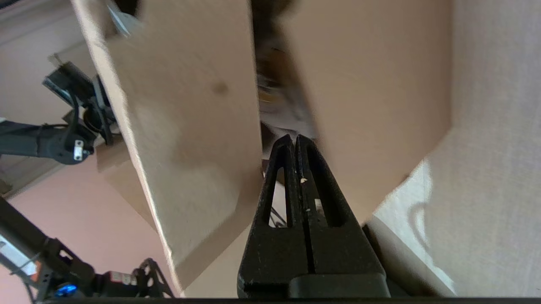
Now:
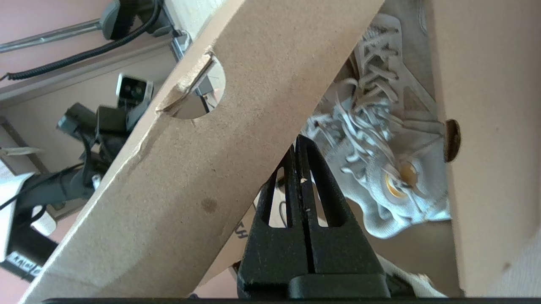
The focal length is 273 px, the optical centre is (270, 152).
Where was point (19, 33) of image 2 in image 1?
out of view
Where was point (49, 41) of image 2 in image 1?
out of view
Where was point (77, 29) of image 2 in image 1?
out of view
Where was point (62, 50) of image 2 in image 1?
out of view
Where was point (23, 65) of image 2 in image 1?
out of view
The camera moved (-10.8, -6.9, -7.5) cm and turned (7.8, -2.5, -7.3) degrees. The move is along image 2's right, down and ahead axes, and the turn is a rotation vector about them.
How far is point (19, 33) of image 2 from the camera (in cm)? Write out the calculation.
Same point in image 1: out of view, so can't triangulate
Estimated depth ≈ 70.8 cm
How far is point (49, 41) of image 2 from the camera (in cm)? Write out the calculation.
Same point in image 1: out of view, so can't triangulate
Estimated depth ≈ 73.3 cm
